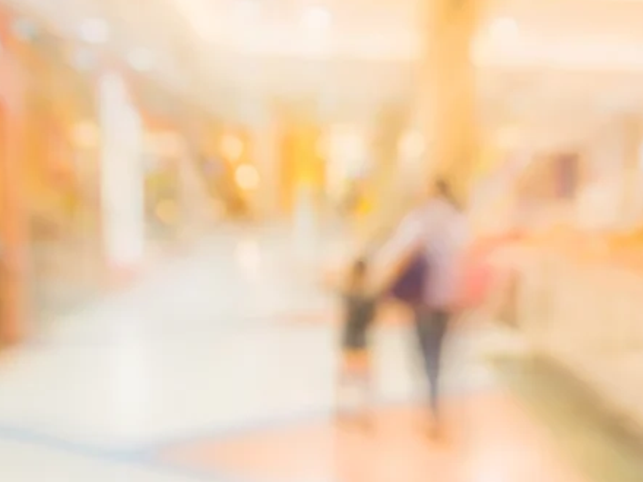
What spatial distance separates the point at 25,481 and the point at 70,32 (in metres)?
2.81

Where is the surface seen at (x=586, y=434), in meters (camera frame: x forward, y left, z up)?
(2.79, -1.06, -0.78)

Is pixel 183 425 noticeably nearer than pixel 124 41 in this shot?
Yes

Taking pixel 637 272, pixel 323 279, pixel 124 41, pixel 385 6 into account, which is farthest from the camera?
pixel 124 41

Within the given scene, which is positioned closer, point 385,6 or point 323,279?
point 385,6

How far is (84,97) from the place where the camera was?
194 inches

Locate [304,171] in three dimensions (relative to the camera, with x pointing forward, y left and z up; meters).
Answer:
(3.08, 0.08, 0.32)

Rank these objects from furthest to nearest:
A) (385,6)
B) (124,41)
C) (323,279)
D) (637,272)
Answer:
(124,41) > (323,279) > (385,6) > (637,272)

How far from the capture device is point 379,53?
2951 mm

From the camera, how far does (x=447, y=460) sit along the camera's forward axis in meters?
2.69

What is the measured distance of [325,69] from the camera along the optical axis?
314 centimetres

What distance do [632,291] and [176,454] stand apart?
1818 millimetres

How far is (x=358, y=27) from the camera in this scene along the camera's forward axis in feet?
9.66

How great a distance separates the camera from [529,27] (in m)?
2.81

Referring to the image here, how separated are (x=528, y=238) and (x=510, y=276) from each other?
0.32m

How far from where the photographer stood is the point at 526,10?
8.54ft

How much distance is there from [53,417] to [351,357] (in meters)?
1.41

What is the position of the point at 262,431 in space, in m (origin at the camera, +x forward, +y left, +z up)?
(2.98, 0.26, -0.83)

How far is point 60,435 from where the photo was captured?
9.56 ft

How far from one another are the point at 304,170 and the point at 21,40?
2220 millimetres

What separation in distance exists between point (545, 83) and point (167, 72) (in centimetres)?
332

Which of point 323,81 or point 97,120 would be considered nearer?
point 323,81

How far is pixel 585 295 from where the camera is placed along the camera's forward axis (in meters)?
2.72
